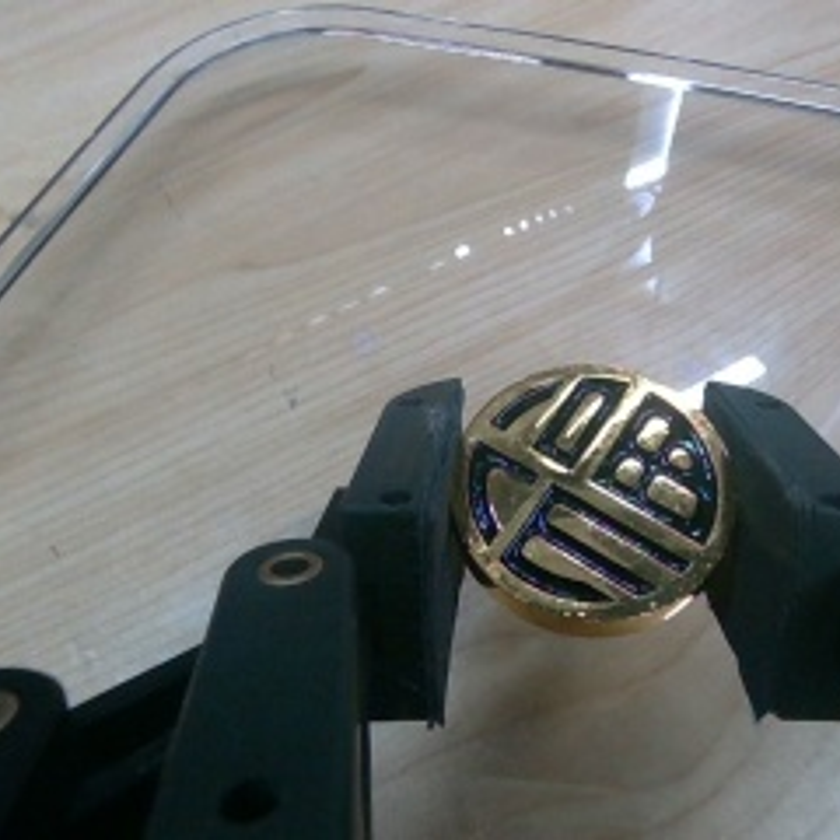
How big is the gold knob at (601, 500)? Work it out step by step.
Physical span ~ 3.1 cm
Opposite edges: (456, 500), (722, 500)
Span in the image = 722 - 456 = 266 px
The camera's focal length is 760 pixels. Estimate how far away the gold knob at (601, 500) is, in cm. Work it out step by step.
Distance = focal length * physical span / span in the image = 760 * 3.1 / 266 = 8.9 cm
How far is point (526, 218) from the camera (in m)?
0.177
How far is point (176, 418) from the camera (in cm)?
15.0
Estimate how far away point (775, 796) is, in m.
0.112
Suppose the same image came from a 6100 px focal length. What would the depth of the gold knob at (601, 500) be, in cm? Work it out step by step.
Distance = focal length * physical span / span in the image = 6100 * 3.1 / 266 = 71.1 cm
